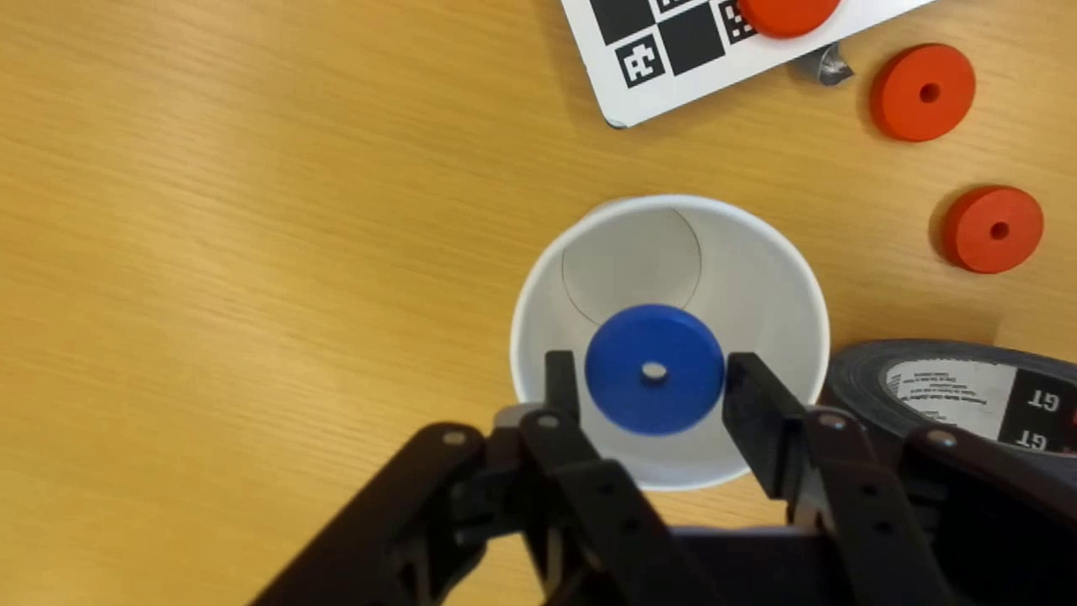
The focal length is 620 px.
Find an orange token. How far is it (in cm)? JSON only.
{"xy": [993, 232], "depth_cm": 26.2}
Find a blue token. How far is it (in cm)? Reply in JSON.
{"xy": [652, 364], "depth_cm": 16.9}
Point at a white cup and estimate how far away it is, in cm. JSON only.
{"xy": [678, 251], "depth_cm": 26.1}
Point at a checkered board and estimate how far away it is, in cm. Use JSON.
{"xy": [667, 49], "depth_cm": 23.0}
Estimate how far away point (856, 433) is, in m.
0.122
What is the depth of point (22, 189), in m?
0.277
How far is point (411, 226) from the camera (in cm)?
27.4
